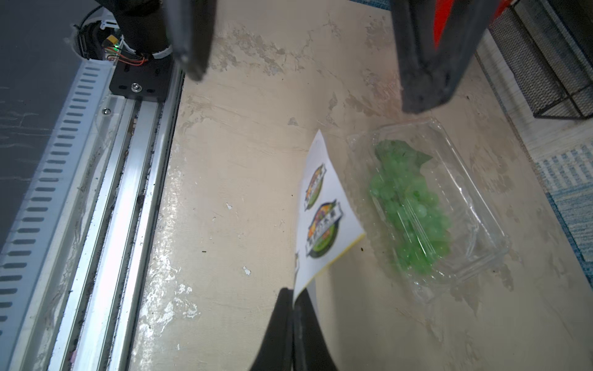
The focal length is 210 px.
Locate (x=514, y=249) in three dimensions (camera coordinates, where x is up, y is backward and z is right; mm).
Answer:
(-106, -362, 386)

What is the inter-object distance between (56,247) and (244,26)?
0.43m

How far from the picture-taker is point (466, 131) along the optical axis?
0.45 meters

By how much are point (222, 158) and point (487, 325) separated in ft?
1.47

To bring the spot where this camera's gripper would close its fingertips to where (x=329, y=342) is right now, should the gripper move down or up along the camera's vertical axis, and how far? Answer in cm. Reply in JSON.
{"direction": "down", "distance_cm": 12.7}

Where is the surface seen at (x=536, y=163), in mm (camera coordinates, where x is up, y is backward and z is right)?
(43, -471, 553)

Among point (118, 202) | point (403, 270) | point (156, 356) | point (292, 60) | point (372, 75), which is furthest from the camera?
point (372, 75)

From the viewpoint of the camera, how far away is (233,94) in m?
0.35

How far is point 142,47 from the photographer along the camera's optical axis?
0.31m

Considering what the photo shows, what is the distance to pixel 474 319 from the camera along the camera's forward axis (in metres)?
0.30

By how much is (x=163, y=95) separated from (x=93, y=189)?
0.15 m

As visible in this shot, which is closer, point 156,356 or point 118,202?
point 156,356

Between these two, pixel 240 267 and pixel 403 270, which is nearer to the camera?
pixel 240 267

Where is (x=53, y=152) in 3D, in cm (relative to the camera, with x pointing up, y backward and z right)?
(3.6, -25.7, -29.6)

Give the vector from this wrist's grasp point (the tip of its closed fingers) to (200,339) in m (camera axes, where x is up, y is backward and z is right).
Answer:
(-0.106, -0.130, -0.101)

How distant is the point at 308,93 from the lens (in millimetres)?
387

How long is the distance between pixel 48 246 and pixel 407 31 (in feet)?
1.20

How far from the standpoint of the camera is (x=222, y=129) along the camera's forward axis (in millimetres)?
322

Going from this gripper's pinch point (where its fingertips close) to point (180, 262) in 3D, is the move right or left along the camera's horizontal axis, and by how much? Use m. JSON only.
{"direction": "left", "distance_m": 0.134}

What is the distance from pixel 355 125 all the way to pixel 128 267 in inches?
15.15

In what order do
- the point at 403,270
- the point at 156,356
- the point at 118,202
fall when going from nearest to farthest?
1. the point at 156,356
2. the point at 118,202
3. the point at 403,270

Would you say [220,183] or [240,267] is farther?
[220,183]

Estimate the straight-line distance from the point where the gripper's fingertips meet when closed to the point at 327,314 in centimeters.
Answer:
19.9

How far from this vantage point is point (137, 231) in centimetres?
25.0

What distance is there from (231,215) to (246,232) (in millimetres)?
31

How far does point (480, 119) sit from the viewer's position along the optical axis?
47.5 cm

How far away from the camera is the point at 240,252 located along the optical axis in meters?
0.27
